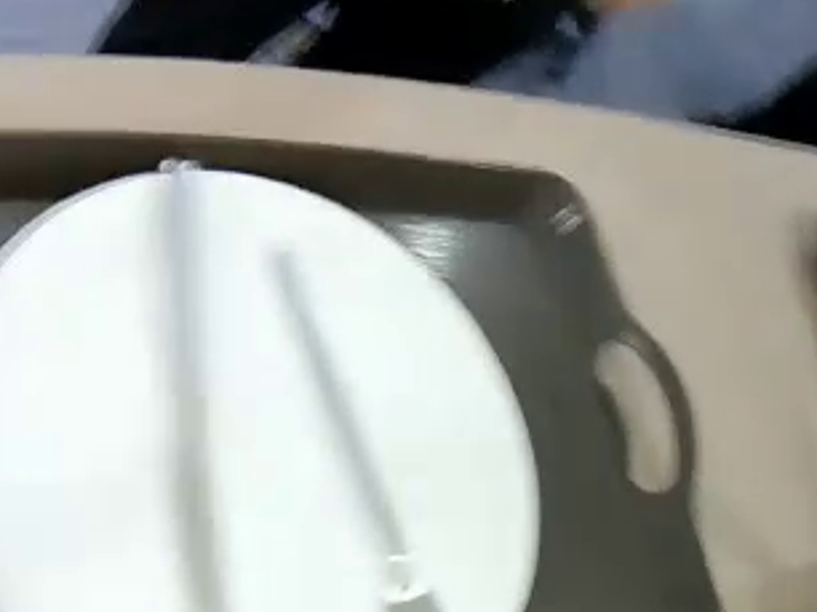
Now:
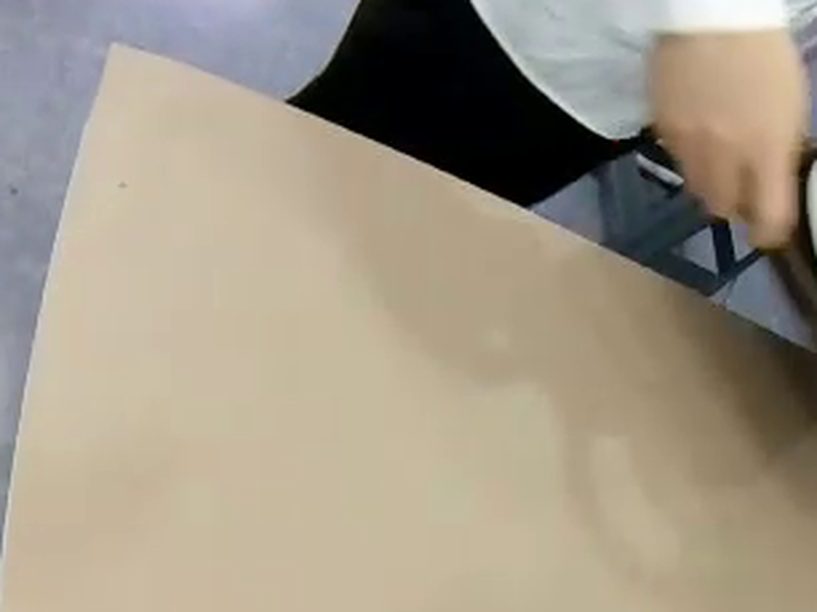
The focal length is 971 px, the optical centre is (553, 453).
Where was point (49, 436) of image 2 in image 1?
out of view
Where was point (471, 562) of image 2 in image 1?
[207, 514]
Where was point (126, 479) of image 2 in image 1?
out of view
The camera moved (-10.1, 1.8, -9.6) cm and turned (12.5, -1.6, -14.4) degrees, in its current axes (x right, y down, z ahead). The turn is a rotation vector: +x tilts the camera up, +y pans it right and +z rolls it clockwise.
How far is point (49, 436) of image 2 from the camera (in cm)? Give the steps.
In image 1: out of view, so can't triangulate
Estimated depth ≈ 34.2 cm
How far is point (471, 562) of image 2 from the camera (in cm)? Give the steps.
In image 1: (207, 514)
Lens distortion: too large to triangulate
Estimated depth ≈ 46.4 cm
